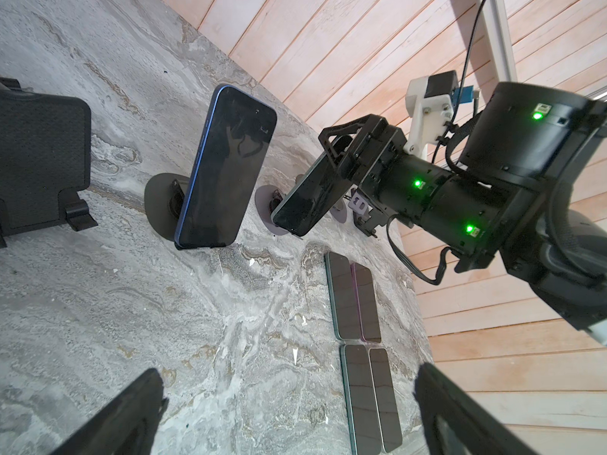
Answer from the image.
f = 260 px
(1) Please tell me the depth of the upright screen at pixel (227, 163) as seen from the camera.
Solution: around 23.7 cm
(2) I'd like the real length of the upright screen at pixel (227, 163), please.
Solution: around 14.1 cm
